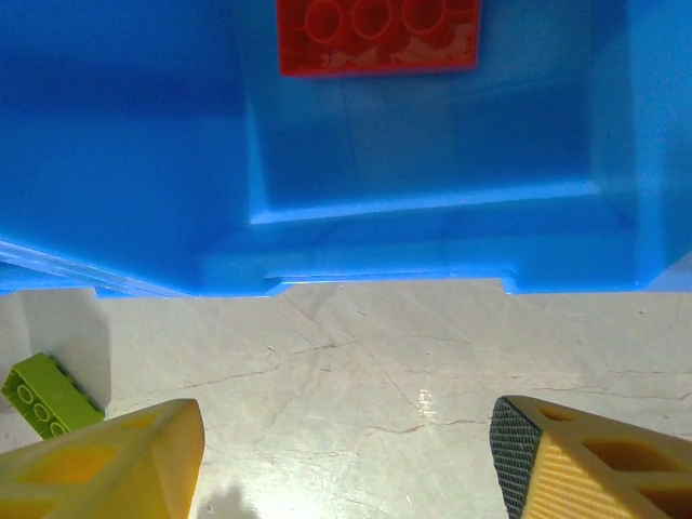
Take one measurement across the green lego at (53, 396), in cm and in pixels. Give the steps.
Actual size: about 3.9 cm
Edge pixels: (27, 421), (73, 379)
Size in the image = sqrt((73 - 27)^2 + (421 - 379)^2) = 62 px
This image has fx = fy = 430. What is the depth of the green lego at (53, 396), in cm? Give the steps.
Depth = focal length * actual size / size in the image = 430 * 3.9 / 62 = 27.0 cm
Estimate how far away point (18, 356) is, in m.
0.298
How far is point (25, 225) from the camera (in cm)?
9.1
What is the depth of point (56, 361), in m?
0.283
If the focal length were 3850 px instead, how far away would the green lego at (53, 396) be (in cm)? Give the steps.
Depth = focal length * actual size / size in the image = 3850 * 3.9 / 62 = 242.2 cm
